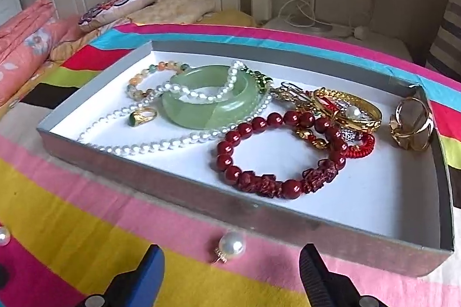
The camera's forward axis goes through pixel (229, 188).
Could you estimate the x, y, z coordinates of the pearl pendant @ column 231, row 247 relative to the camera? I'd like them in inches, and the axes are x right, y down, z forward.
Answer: (0.0, 1.2, 5.1)
